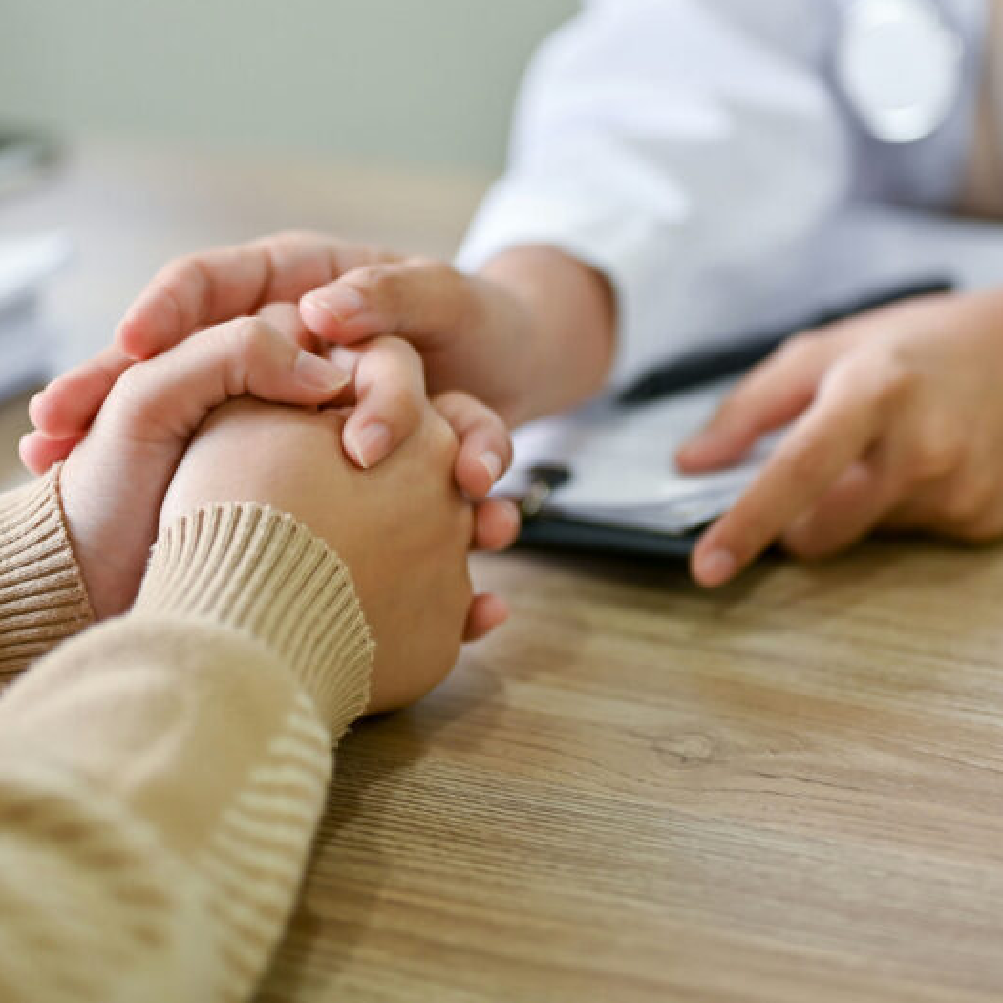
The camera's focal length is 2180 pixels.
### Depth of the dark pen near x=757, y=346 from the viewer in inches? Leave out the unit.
26.7

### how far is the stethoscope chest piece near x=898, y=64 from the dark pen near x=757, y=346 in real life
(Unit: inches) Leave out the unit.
5.5

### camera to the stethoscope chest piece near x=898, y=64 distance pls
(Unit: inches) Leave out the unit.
29.9

